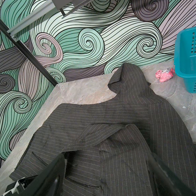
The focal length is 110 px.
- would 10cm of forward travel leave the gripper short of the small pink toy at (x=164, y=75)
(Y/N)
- Y
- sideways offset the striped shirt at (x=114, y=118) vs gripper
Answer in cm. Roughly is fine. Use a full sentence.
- To be in line with the striped shirt at (x=114, y=118), the fingertips should slide 4cm to the right.
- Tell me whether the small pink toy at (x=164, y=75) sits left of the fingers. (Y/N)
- N
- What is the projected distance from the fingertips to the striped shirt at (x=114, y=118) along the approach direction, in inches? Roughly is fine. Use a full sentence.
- Measured along the approach axis, the fingertips are short of the striped shirt at (x=114, y=118) by 11in.
